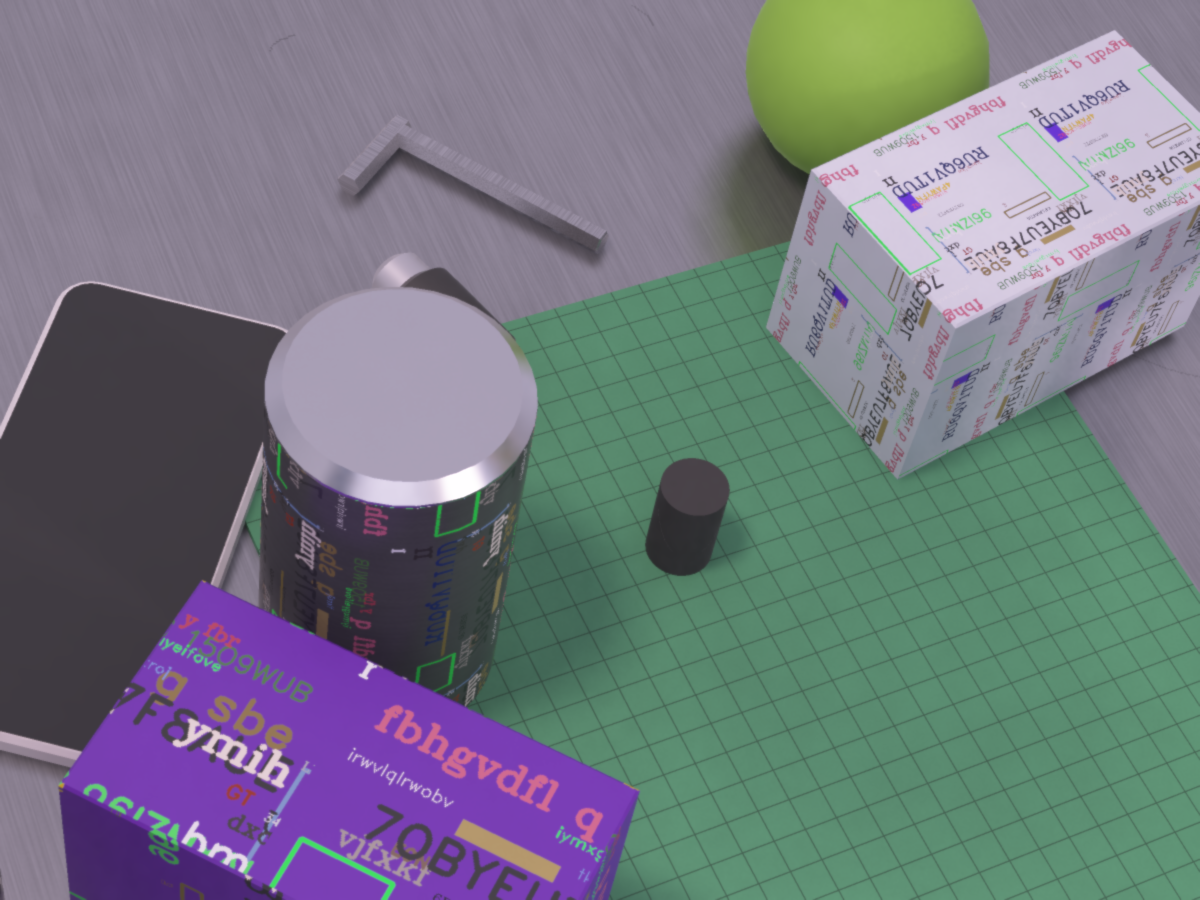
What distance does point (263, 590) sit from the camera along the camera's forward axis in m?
0.66

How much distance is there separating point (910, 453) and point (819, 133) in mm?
110

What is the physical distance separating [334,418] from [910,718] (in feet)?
0.68

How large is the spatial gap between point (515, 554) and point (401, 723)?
13.1 cm

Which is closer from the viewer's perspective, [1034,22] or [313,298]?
[313,298]

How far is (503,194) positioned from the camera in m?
0.81

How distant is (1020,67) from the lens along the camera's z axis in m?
0.88

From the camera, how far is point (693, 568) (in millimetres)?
731

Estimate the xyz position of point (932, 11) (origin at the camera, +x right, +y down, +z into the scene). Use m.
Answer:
(0.103, -0.136, 0.785)

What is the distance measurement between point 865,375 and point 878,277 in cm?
3.9

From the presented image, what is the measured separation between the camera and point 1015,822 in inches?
27.54

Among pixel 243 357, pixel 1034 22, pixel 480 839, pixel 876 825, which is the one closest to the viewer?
pixel 480 839

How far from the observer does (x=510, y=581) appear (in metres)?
0.72

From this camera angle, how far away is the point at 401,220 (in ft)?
2.63

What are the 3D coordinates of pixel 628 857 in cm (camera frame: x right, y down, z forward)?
(0.8, 10.9, 67.8)

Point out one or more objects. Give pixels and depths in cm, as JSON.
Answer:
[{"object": "phone", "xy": [117, 497], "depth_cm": 71.8}, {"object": "cap", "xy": [687, 516], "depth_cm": 70.8}]

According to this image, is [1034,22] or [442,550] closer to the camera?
[442,550]

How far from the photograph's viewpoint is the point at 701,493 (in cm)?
71.2
